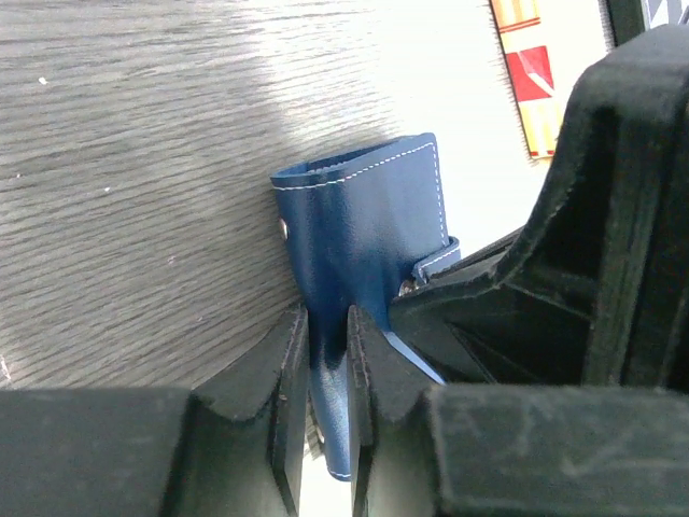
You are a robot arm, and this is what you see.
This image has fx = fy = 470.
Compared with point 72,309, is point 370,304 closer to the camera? Nope
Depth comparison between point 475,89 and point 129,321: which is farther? point 475,89
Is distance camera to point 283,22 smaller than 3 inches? Nope
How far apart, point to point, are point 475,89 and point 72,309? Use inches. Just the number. 7.2
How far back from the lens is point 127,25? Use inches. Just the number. 4.3
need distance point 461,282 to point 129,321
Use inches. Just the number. 3.3
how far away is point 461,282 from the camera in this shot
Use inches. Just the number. 4.5
